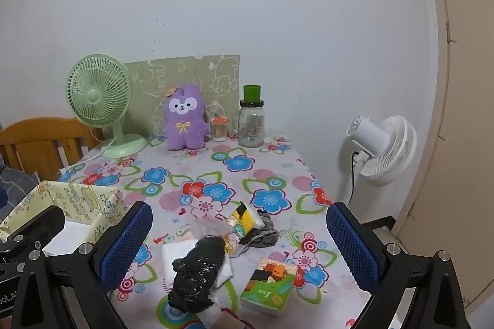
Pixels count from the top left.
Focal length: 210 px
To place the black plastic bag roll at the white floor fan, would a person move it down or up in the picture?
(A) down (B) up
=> B
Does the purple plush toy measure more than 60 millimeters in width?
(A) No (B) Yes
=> B
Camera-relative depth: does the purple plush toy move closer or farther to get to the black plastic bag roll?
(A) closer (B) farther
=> A
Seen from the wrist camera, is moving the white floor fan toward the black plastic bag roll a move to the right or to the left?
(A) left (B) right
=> A
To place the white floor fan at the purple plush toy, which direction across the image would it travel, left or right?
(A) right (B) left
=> B
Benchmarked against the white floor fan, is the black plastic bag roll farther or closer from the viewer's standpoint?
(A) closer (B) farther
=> A
